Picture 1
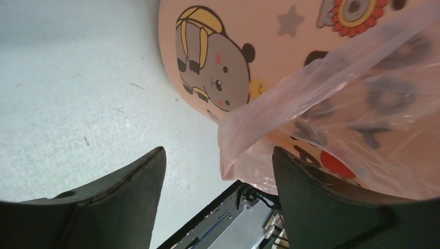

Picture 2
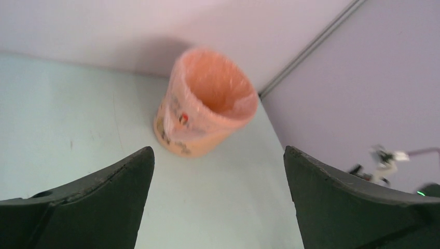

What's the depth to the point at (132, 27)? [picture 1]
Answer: 0.188 metres.
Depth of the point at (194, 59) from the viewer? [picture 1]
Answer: 0.171 metres.
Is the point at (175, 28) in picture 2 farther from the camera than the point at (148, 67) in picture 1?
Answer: Yep.
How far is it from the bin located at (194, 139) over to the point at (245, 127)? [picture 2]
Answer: 0.402 metres.
